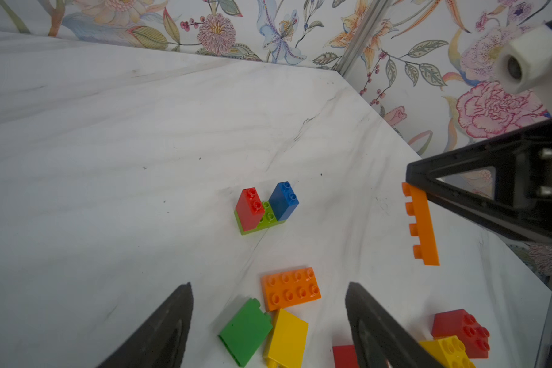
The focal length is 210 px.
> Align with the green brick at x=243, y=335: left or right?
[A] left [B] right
[A]
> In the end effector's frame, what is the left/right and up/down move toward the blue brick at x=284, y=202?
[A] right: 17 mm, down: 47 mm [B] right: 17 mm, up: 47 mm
[A]
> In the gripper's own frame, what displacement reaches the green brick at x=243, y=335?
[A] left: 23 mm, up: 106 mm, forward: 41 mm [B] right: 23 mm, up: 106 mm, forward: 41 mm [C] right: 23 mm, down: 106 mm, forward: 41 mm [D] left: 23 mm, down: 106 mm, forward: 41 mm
[D]
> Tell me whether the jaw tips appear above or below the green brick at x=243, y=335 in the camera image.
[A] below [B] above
[B]
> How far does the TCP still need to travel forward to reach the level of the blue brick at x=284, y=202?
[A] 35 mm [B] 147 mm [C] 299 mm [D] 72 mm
[B]
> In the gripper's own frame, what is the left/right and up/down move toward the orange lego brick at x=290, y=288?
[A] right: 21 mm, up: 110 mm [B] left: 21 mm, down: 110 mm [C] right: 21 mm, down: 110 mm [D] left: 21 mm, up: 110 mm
[C]
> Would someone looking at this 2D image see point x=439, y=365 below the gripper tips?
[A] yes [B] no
[A]
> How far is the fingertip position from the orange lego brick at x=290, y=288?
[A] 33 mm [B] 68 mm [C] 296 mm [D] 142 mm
[D]
